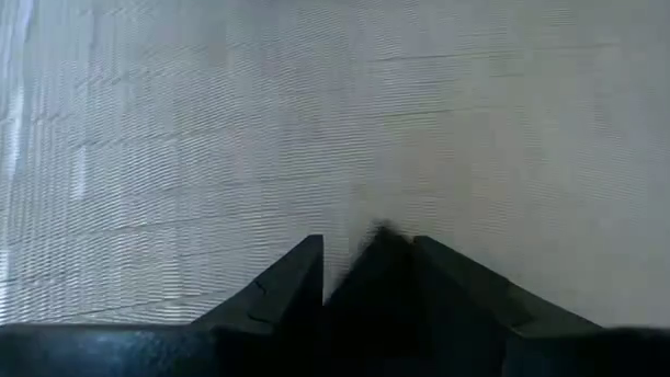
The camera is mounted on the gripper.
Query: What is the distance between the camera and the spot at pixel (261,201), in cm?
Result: 11.2 centimeters.
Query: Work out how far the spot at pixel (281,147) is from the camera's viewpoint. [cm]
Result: Its depth is about 11.7 centimeters.
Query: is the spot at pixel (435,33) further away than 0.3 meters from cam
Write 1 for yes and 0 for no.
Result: 0
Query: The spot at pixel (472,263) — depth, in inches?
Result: Maybe 3.3 inches.
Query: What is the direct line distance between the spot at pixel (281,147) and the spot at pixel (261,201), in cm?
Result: Roughly 1.9 centimeters in a straight line.
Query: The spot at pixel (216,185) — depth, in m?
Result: Depth: 0.111 meters.
